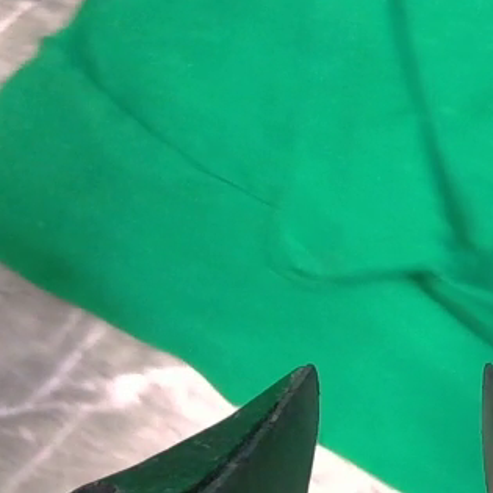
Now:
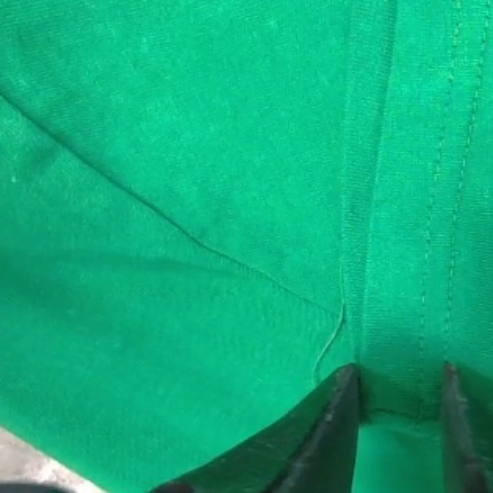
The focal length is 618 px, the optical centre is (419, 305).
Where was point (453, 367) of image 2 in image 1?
on the gripper
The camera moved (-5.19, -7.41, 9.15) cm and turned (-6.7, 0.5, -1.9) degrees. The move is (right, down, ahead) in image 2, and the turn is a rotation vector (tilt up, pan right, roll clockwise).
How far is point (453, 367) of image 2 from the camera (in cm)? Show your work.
Match in image 1: it moves with the camera, so can't triangulate
Depth ~ 14.3 cm
